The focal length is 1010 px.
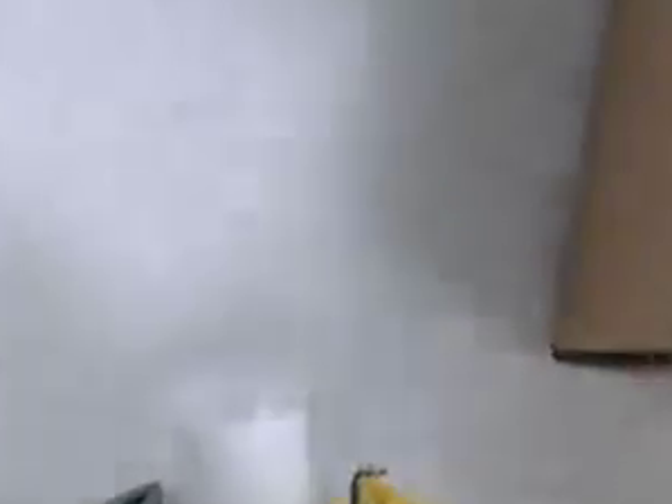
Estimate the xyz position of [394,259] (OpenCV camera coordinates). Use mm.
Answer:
(10, 1, 178)

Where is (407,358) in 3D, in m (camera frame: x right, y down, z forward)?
(0.013, 0.019, 0.176)

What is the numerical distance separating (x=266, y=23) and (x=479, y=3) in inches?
1.45

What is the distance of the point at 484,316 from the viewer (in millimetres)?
177

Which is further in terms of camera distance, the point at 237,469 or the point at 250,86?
the point at 250,86

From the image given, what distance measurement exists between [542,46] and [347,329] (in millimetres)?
59

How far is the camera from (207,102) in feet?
0.58

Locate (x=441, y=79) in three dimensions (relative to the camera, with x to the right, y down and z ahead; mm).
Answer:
(18, -29, 180)

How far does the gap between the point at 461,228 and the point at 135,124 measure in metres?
0.06

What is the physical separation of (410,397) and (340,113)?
5.0 cm

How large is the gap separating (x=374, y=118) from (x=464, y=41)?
20mm

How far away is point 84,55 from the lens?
17.8 centimetres

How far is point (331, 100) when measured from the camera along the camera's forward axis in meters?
0.18

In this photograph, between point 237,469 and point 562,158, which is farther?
point 562,158

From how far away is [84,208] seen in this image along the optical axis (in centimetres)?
17.5

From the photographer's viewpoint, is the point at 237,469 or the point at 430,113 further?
the point at 430,113

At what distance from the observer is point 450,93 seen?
7.09 inches

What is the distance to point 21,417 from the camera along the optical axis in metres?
0.17

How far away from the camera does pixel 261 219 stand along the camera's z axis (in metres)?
0.18

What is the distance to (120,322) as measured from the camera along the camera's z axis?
17.4cm
